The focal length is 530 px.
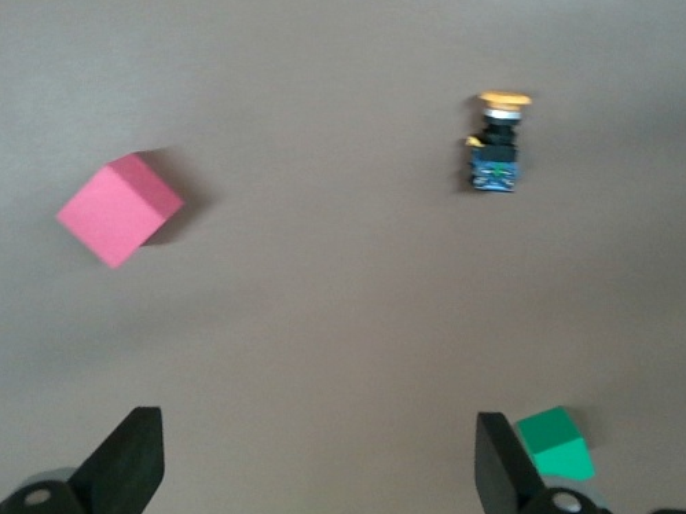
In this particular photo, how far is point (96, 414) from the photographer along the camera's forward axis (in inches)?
20.90

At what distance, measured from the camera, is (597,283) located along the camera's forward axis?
49.7 cm

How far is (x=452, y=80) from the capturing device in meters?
0.433

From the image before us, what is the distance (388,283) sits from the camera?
1.614 feet

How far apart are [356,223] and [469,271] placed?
4.50 inches

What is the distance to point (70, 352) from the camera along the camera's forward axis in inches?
19.97

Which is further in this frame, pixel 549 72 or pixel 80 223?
pixel 549 72

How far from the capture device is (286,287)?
49.1 centimetres

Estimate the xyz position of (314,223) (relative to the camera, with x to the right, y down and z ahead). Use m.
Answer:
(-0.025, -0.030, 0.470)

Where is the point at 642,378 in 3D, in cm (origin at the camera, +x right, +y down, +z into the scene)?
(30.3, 12.3, 53.3)

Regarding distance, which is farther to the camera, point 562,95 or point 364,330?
point 364,330

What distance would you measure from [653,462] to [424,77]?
18.73 inches

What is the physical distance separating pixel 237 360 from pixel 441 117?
0.961 ft

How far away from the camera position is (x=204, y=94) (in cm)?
43.1

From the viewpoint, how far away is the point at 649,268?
0.493 meters

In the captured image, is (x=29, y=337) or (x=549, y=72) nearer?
(x=549, y=72)

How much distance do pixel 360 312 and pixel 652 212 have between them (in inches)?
11.06

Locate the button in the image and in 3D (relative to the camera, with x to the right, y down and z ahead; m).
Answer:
(496,146), at (0.124, -0.089, 0.423)
